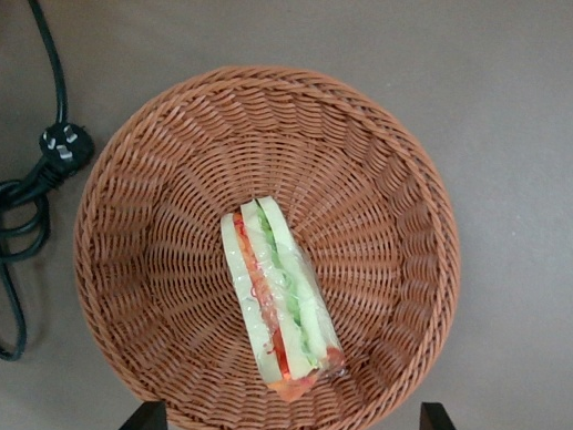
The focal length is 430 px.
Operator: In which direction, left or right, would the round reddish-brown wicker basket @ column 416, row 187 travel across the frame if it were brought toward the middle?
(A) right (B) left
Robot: (B) left
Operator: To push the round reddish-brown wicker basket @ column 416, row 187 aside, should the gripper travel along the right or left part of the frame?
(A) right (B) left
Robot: (A) right
